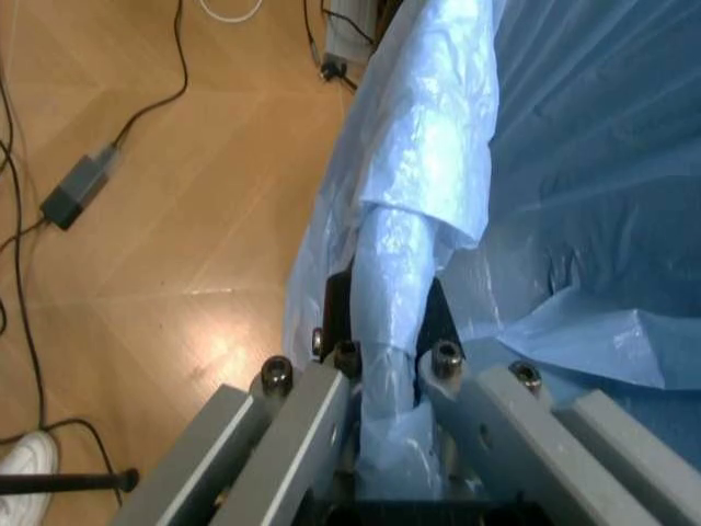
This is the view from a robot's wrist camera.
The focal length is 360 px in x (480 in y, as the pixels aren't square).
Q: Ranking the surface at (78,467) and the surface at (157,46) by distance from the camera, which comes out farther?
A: surface at (157,46)
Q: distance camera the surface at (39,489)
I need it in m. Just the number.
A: 0.521
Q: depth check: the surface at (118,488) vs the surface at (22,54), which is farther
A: surface at (22,54)
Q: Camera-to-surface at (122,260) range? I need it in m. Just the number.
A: 0.787
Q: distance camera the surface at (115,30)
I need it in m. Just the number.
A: 0.896
